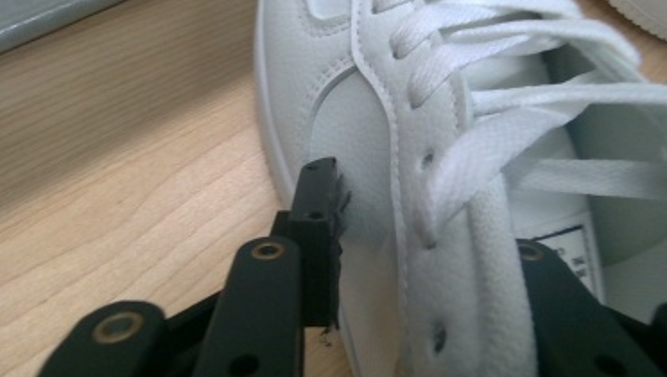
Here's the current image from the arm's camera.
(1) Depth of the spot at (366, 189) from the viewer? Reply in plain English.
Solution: The depth is 9.1cm.
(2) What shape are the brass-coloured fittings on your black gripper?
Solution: Round, like small rings
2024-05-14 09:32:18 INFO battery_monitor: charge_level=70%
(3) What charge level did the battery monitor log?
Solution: 70%
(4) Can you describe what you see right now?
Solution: My black gripper is around the side of a white lace-up shoe resting on a light wood-grain surface.
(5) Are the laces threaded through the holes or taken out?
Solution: Partly threaded, with some holes empty
